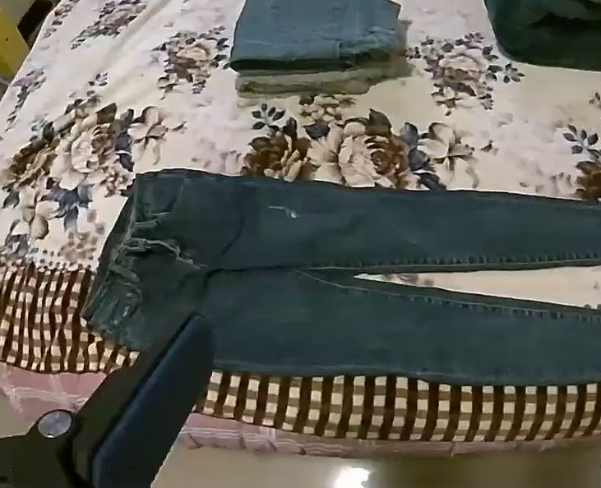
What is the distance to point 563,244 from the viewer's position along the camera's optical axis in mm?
693

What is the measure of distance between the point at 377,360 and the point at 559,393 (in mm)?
260

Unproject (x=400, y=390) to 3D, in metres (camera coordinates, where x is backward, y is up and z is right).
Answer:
(-0.669, -0.207, 0.130)

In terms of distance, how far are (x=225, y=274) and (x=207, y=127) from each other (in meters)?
0.317

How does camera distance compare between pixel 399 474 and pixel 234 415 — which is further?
pixel 399 474

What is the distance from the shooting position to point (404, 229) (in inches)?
30.18

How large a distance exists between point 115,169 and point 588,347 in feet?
2.888

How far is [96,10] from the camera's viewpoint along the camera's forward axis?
48.57 inches

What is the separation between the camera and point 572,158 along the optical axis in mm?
761

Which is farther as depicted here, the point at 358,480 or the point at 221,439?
the point at 358,480

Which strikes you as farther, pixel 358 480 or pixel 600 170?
pixel 358 480

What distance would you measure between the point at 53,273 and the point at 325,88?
2.064ft

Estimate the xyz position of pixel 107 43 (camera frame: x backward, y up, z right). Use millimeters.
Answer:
(-1136, 474, -515)

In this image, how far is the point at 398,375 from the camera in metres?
0.674

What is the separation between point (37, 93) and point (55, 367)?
71.0 cm

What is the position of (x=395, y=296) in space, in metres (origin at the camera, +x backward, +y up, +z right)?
(-0.716, -0.077, 0.135)

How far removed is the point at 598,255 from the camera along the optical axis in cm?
66.9

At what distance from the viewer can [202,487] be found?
1105 mm

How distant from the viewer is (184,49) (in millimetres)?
1059

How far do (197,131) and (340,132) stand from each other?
0.282 m

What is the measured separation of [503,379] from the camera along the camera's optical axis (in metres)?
0.631
